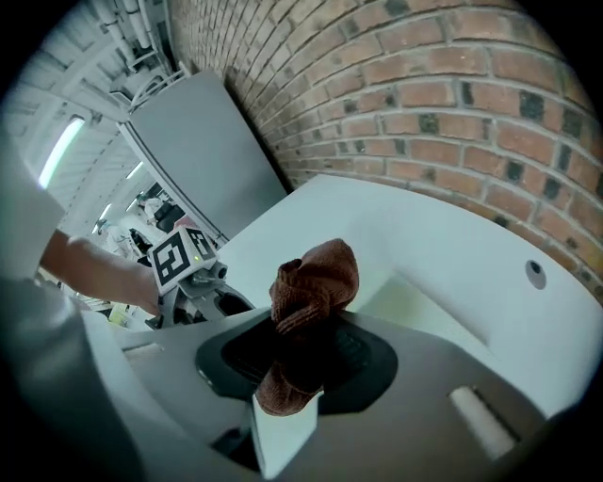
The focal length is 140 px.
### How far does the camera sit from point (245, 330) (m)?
0.066m

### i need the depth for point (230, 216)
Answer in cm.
79.0cm

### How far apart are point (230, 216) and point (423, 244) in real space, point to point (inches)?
34.4in

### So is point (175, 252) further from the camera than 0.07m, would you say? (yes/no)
Yes

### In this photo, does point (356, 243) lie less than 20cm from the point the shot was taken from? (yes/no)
No

